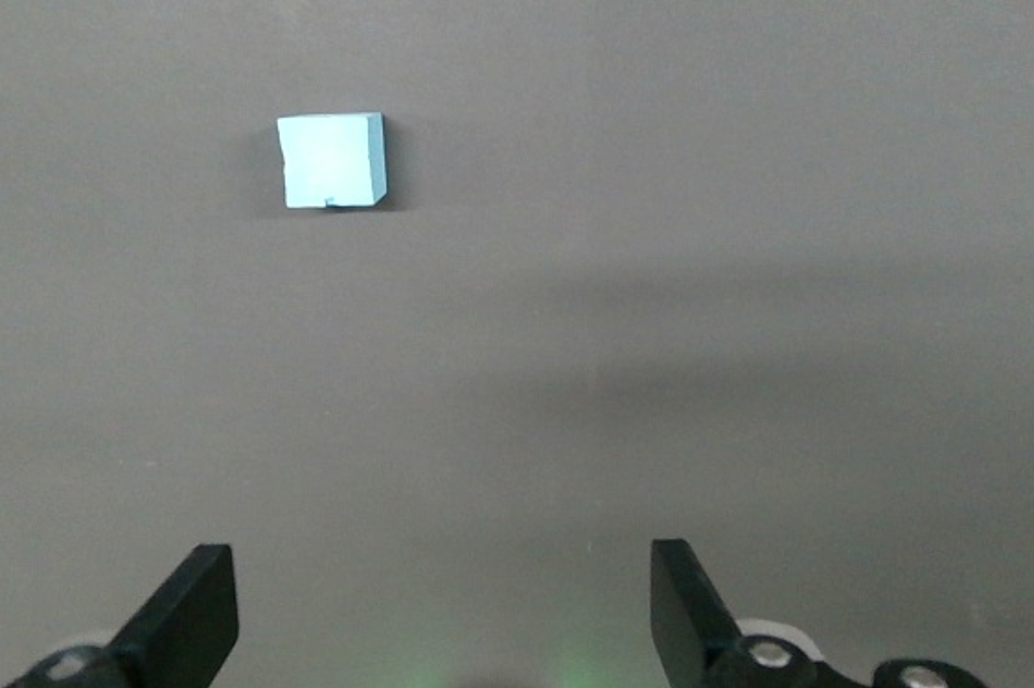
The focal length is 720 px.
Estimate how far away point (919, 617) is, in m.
0.658
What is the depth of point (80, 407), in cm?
60.1
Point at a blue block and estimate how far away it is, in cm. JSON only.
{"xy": [332, 153], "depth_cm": 48.1}
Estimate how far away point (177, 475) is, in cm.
62.0
